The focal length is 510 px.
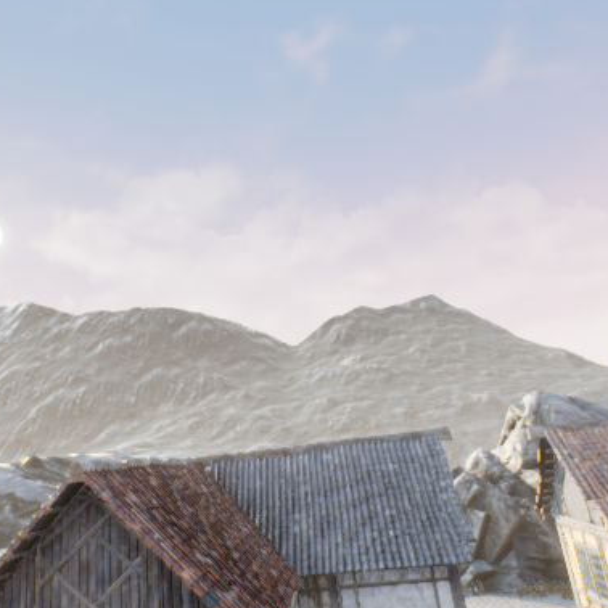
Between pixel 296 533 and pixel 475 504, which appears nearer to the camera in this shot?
pixel 296 533

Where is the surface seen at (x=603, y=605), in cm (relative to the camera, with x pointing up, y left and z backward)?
(-844, -823, -1519)

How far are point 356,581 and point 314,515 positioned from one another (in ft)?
6.13

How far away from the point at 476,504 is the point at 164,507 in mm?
17264

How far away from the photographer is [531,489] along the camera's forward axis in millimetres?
22567

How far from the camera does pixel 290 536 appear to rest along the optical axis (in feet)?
45.4

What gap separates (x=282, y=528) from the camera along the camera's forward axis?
14064 mm

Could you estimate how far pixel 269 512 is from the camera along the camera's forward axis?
47.6ft

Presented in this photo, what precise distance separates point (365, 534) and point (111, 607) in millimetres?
6997

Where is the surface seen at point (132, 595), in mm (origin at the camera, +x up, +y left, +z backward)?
(-5046, 2978, -8714)

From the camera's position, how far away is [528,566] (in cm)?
2129

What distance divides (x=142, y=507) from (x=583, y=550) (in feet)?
44.4

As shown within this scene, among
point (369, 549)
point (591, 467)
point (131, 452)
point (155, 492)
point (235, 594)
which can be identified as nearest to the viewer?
point (235, 594)

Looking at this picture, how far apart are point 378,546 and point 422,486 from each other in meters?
2.16

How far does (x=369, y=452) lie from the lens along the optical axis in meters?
15.6

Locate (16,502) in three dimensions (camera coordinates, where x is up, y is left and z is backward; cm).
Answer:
(-1006, 1445, -2485)

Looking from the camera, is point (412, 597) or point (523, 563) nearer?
point (412, 597)

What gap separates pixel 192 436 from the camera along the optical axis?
7754 centimetres

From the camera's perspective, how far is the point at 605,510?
1420 centimetres

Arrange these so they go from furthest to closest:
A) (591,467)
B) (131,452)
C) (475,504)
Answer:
(131,452) > (475,504) > (591,467)

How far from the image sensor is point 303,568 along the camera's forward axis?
13.1m

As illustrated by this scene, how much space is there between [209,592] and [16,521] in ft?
68.8

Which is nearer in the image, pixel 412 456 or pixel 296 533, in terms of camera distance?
pixel 296 533
